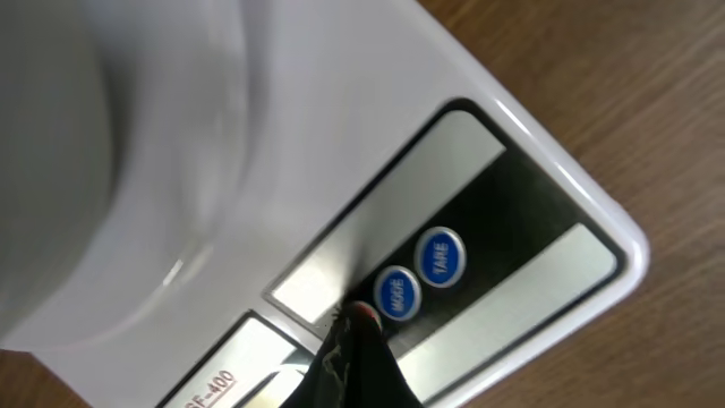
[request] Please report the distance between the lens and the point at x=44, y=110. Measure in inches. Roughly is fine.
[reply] 3 inches
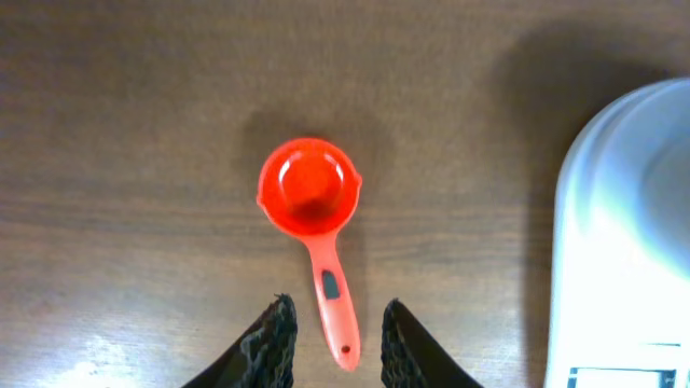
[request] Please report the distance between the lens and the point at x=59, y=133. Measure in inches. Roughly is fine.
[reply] 9 inches
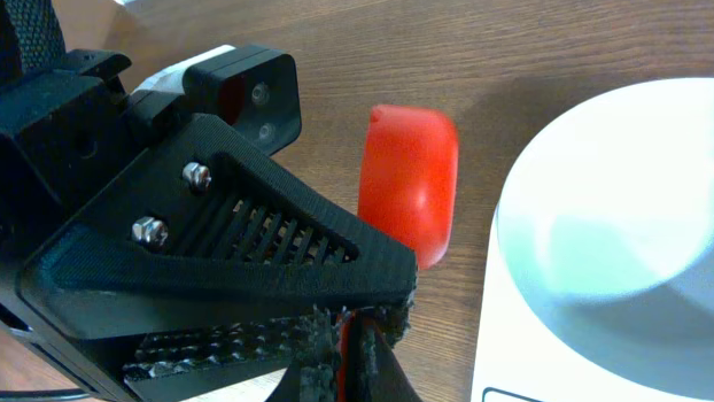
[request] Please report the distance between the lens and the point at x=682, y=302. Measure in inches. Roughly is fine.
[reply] 6 inches
